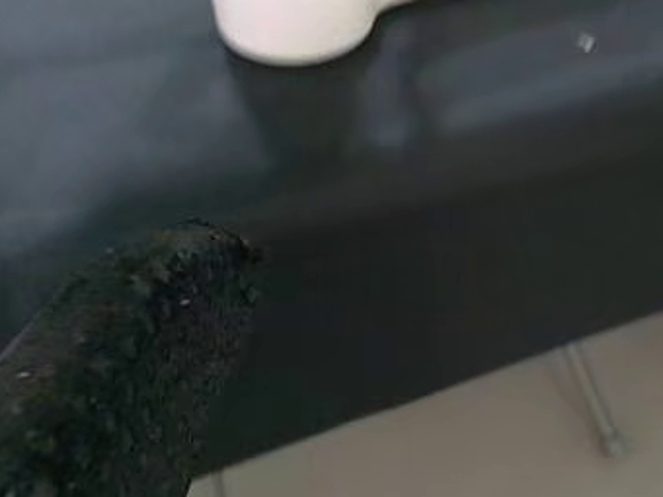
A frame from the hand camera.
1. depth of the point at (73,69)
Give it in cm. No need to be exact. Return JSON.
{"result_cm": 25}
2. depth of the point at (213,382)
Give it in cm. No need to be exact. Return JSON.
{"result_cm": 10}
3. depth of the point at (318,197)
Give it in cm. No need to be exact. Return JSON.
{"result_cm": 23}
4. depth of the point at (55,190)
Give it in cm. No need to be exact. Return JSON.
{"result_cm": 22}
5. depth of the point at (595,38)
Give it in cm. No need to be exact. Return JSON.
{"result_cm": 26}
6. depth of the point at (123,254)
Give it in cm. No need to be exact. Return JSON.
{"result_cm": 9}
